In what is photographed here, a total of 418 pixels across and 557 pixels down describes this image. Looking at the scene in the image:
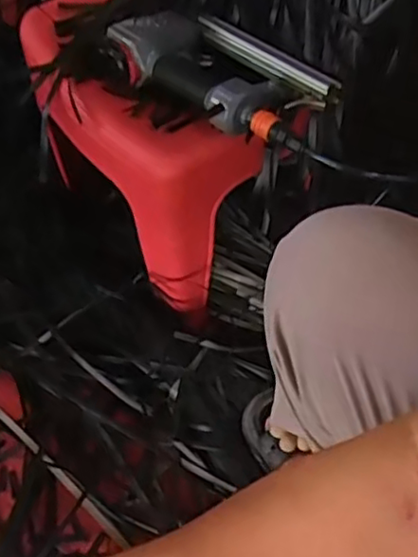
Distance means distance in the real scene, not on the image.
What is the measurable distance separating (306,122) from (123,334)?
36.5cm

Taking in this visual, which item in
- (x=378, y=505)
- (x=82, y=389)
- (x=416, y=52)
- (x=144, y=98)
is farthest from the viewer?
(x=82, y=389)

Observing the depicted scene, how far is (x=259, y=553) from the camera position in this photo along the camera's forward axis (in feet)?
1.00

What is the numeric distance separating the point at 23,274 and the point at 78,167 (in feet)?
0.60

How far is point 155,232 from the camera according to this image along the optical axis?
77.9 cm

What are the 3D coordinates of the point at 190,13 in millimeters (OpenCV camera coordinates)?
(-22, -329, 816)

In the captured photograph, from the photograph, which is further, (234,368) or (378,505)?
(234,368)

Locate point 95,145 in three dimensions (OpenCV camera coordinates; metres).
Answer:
(-0.130, -0.153, 0.759)

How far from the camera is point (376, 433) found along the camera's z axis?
1.081 feet

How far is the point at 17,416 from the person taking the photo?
0.87 metres

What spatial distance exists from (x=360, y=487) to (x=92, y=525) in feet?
1.84

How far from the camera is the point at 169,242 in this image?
78.8cm

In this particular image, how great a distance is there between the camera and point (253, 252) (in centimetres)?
96.3

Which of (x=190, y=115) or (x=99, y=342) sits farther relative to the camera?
(x=99, y=342)

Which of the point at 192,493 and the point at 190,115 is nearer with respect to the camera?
the point at 190,115

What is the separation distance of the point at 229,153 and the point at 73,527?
478mm

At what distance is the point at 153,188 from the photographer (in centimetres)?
72.4

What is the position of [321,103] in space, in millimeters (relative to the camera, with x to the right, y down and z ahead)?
(122, -189, 702)

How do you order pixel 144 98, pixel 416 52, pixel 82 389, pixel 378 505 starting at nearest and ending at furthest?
pixel 378 505 → pixel 416 52 → pixel 144 98 → pixel 82 389

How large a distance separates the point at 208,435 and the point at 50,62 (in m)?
0.49

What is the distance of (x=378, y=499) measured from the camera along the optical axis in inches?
11.97

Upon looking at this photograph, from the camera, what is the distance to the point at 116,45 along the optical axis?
73.9 cm

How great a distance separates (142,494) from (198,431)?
102mm
